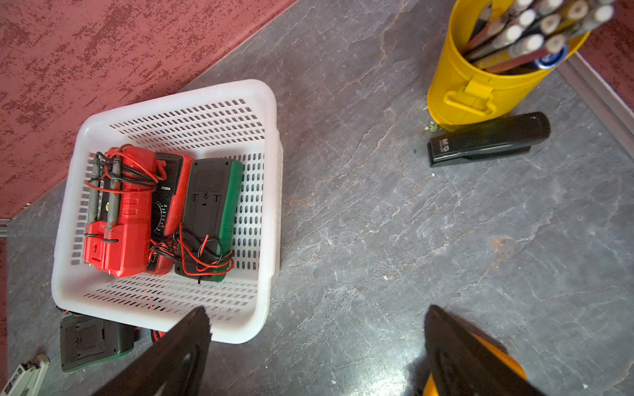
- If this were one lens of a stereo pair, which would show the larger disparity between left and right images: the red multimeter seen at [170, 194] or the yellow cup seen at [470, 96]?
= the yellow cup
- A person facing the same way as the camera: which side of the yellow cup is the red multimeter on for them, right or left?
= left
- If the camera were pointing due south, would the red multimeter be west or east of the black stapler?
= east
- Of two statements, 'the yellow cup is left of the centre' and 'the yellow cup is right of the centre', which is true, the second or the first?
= the second
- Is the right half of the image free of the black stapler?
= no
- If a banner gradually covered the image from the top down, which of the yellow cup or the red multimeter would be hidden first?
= the yellow cup
